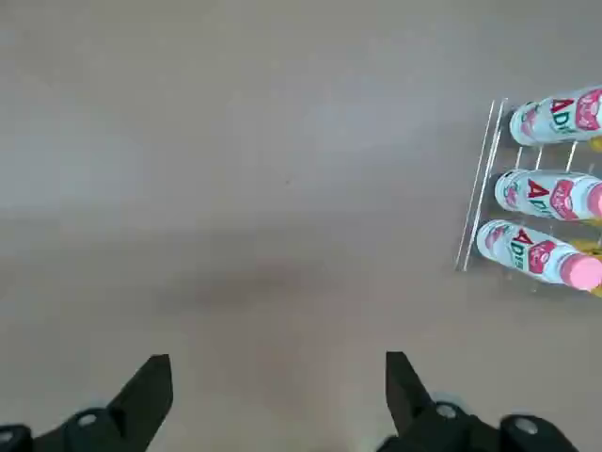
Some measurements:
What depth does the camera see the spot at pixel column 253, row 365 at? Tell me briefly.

That's 68.5 centimetres.

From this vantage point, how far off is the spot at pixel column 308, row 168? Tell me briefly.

Looks like 61.9 centimetres.

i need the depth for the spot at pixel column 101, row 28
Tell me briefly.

I'd say 59.4 centimetres.

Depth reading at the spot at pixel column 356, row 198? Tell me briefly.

It's roughly 62.5 centimetres from the lens.

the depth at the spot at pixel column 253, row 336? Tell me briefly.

67.5 centimetres from the camera.

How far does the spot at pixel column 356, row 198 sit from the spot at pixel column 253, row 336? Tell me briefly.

Roughly 31.5 centimetres in a straight line.

